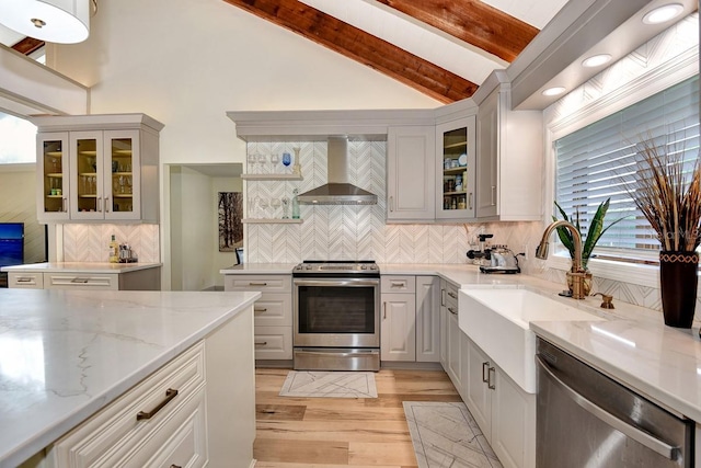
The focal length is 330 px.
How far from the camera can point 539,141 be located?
2.55m

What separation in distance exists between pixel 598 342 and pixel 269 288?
101 inches

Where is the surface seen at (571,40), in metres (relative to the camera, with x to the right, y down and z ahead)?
(1.12, -0.99, 1.70)

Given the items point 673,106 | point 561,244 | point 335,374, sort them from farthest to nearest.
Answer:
point 335,374 > point 561,244 > point 673,106

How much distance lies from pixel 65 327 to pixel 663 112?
103 inches

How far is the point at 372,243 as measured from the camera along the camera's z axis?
3684 millimetres

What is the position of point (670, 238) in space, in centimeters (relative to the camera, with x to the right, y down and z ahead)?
(121, 2, 125)

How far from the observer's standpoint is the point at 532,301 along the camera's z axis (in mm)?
2070

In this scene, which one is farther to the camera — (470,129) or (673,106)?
(470,129)

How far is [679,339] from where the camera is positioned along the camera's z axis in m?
1.12

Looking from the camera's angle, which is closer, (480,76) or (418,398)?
(418,398)

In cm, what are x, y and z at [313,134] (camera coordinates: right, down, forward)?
(-37, -99, 332)

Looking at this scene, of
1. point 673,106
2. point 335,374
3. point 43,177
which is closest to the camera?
point 673,106

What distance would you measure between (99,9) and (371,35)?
10.9 ft

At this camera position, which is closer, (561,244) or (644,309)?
(644,309)

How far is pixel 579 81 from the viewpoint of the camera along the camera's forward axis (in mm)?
2027

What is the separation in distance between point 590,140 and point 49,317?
2910 mm

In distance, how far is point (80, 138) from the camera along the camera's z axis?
3584mm

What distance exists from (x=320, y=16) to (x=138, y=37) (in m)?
2.21

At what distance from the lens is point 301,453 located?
1963 millimetres

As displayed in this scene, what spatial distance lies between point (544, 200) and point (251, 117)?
8.97 feet

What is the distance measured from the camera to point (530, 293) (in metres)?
2.12

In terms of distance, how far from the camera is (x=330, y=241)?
3.70 meters
